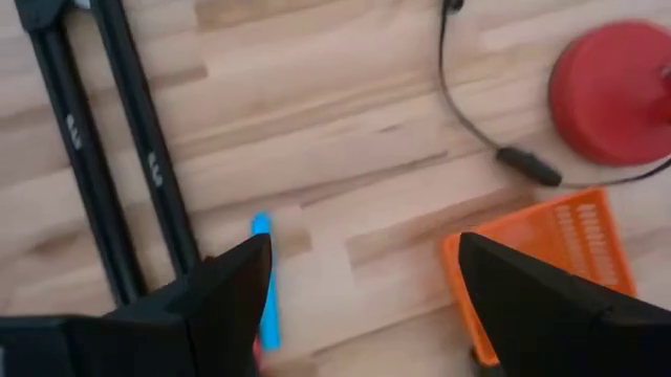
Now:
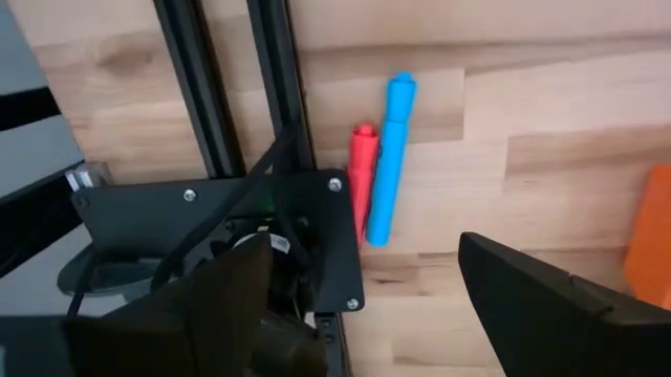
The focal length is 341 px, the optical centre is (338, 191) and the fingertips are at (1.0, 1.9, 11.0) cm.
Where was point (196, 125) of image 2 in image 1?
[111, 279]
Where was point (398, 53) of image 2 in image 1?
[254, 203]
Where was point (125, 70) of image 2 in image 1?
[51, 254]
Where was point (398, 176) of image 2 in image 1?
[274, 288]
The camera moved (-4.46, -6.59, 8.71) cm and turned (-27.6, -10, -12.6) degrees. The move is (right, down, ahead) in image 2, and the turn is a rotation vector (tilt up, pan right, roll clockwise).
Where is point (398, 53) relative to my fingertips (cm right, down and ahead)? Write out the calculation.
Match in image 1: (254, 203)
Lens distortion: small
Without the rotation = (254, 203) rotated by (27.6, 10, 12.6) degrees = (329, 16)
Shift in x = 329 − 398 = -69 px
Pixels from centre = 329 − 338 = -9 px
Depth = (focal length × move right − pixels from centre × move ahead) / shift = (341 × (-4.46) − (-9) × 8.71) / (-69) = (-1520.86 − (-78.39)) / (-69) = -1442.47 / (-69) = 20.9 cm
Right of the camera = (x − centre x) × depth / focal length = (398 − 338) × 20.9 / 341 = 3.7 cm
Down from the camera = (y − centre y) × depth / focal length = (53 − 191) × 20.9 / 341 = -8.5 cm
From the fingertips = (right, down, depth) − fingertips = (3.7, -8.5, 20.9) − (1.0, 1.9, 11.0) = (2.7, -10.4, 9.9) cm
Is that point where the fingertips would close? no
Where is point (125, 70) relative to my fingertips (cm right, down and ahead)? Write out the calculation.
Match in image 1: (51, 254)
Lens distortion: small
Without the rotation = (51, 254) rotated by (27.6, 10, 12.6) degrees = (137, 33)
Shift in y = 33 − 70 = -37 px
Pixels from centre = 33 − 191 = -158 px
Depth = (focal length × move down − pixels from centre × move ahead) / shift = (341 × (-6.59) − (-158) × 8.71) / (-37) = (-2247.19 − (-1376.18)) / (-37) = -871.01 / (-37) = 23.5 cm
Right of the camera ≈ -14.9 cm
Down from the camera ≈ -8.5 cm
From the fingertips = (right, down, depth) − fingertips = (-14.9, -8.5, 23.5) − (1.0, 1.9, 11.0) = (-15.9, -10.4, 12.5) cm
Is that point where the fingertips would close? no
